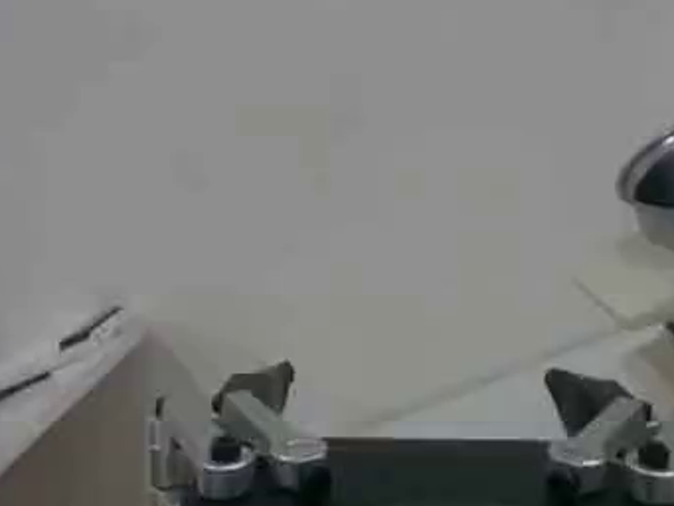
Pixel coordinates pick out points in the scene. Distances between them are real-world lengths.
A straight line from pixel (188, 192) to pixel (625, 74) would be 46 centimetres long.
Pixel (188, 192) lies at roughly 70 centimetres from the camera.
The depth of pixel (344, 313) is 71 centimetres.
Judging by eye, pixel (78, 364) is 63 centimetres from the camera.
